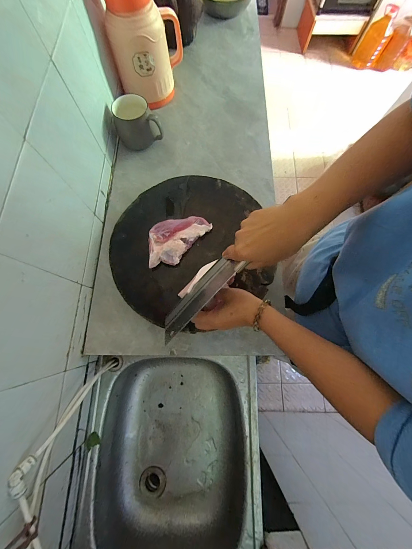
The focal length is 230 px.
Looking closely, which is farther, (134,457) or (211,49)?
(211,49)

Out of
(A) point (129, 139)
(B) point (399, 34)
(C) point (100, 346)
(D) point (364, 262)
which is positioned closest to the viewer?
(D) point (364, 262)

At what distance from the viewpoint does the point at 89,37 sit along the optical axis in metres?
0.416

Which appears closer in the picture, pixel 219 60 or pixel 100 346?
pixel 100 346

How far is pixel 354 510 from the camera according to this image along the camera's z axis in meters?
0.540

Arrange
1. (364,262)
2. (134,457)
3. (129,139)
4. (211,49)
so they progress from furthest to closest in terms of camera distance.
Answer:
(211,49) > (134,457) > (129,139) > (364,262)

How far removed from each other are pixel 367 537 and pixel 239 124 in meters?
0.946

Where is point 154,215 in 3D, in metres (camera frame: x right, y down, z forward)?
(-0.111, -0.130, 0.481)

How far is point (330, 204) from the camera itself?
25.1cm

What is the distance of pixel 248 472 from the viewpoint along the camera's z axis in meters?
0.486

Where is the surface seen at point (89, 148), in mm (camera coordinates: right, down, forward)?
(-236, -261, 449)

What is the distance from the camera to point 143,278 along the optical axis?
45.3cm

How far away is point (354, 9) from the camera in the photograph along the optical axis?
4.487 feet

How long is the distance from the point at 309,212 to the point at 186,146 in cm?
44.2

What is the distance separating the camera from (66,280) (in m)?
0.394

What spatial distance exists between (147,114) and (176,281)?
391 millimetres

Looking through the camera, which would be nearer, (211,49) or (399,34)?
(211,49)

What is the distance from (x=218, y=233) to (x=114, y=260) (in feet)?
0.714

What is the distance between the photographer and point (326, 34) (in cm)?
152.8

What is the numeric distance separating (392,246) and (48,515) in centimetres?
63.4

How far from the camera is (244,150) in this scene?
1.861ft

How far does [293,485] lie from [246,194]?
734 millimetres

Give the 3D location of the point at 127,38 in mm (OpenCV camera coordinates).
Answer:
(-167, -505, 447)
